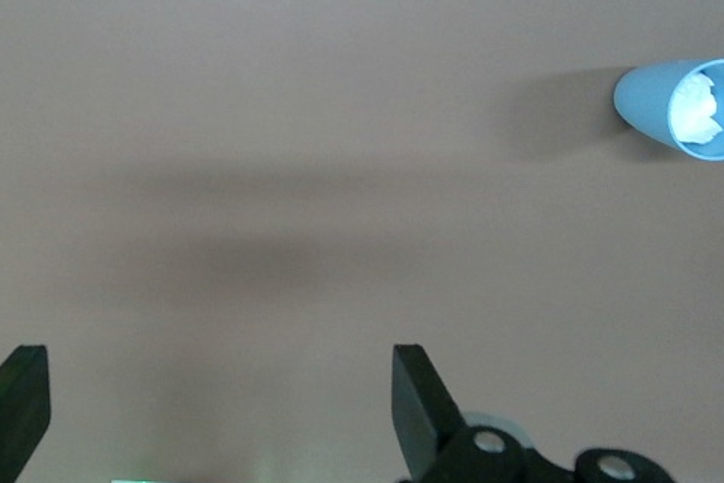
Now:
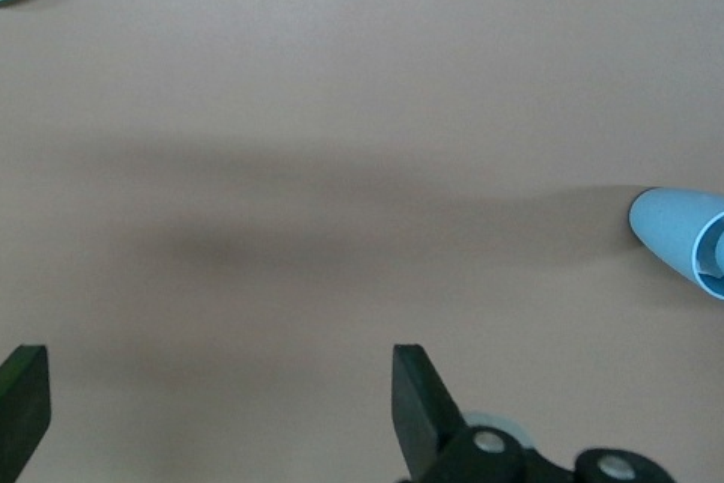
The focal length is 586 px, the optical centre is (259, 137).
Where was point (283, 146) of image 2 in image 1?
[257, 57]
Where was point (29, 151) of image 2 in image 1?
[15, 83]
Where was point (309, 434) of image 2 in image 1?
[309, 344]
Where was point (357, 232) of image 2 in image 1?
[338, 137]
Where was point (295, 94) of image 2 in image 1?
[264, 3]
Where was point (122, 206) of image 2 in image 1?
[108, 130]
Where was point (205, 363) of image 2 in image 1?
[201, 280]
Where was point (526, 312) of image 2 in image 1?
[515, 207]
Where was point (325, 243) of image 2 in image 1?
[307, 151]
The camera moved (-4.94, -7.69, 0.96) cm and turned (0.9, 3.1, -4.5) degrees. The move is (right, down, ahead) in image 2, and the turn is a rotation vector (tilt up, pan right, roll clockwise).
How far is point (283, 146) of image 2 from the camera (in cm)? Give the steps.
In image 1: (257, 57)
Lens distortion: small
Corrected for the turn = (257, 57) rotated by (-0.9, -3.1, 4.5) degrees = (231, 65)
Parallax in y = 65 - 146 = -81 px
Pixels from centre = 65 - 137 = -72 px
Depth = (focal length * move down - pixels from centre * move ahead) / parallax = (586 * (-7.69) - (-72) * 0.96) / (-81) = (-4506.34 - (-69.12)) / (-81) = -4437.22 / (-81) = 54.8 cm
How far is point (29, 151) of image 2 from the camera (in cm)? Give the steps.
In image 1: (15, 83)
Lens distortion: small
Corrected for the turn = (15, 83) rotated by (-0.9, -3.1, 4.5) degrees = (-18, 70)
Parallax in y = 70 - 151 = -81 px
Pixels from centre = 70 - 137 = -67 px
Depth = (focal length * move down - pixels from centre * move ahead) / parallax = (586 * (-7.69) - (-67) * 0.96) / (-81) = (-4506.34 - (-64.32)) / (-81) = -4442.02 / (-81) = 54.8 cm
